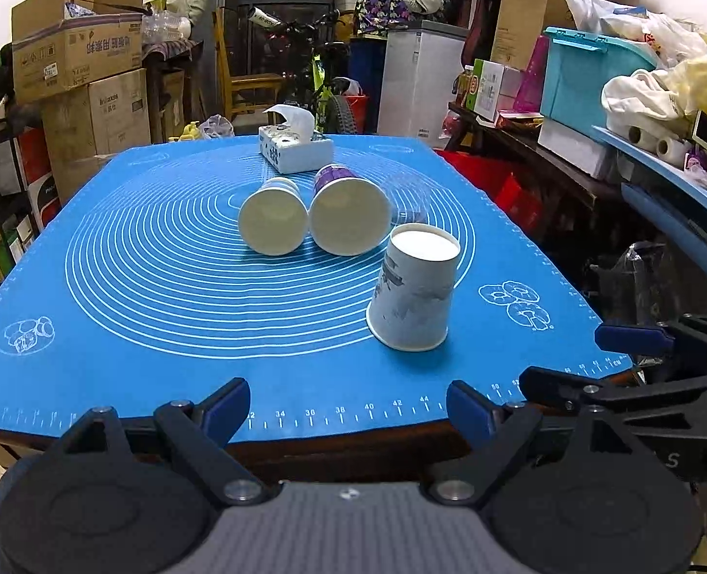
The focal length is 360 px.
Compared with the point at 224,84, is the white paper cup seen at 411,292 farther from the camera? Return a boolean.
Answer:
False
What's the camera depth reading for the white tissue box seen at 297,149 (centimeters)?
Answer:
The white tissue box seen at 297,149 sits about 52.0 cm away.
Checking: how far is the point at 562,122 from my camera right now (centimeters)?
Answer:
Depth: 76.8 cm.
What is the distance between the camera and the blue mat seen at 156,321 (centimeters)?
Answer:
Looks like 27.2 cm.
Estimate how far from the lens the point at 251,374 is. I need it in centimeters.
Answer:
The depth is 24.2 cm.
